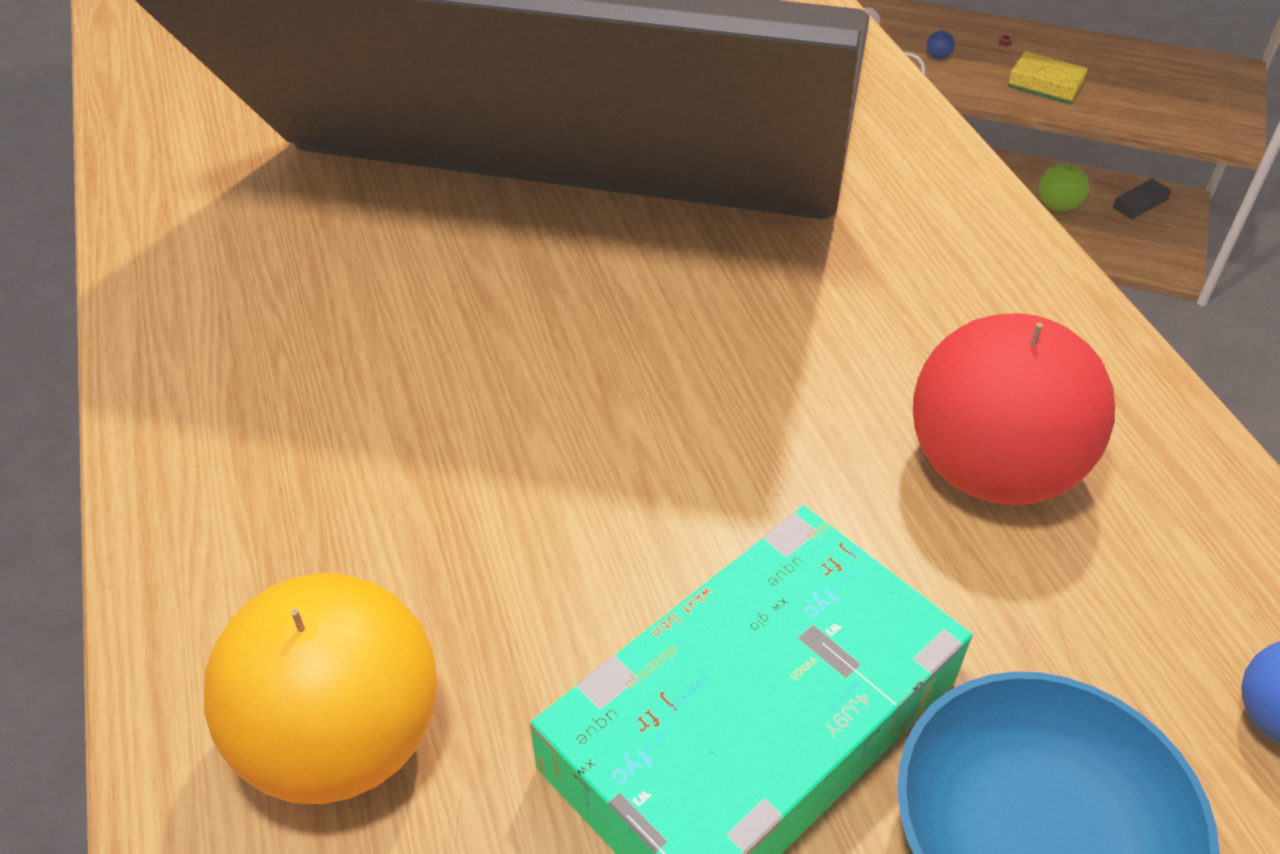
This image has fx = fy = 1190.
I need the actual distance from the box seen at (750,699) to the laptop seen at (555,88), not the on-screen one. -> 289 mm
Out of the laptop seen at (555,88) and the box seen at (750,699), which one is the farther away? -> The laptop
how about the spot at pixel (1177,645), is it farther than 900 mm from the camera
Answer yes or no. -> No
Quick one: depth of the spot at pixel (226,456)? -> 535 mm
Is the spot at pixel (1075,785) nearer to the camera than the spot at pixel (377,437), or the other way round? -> The spot at pixel (1075,785)
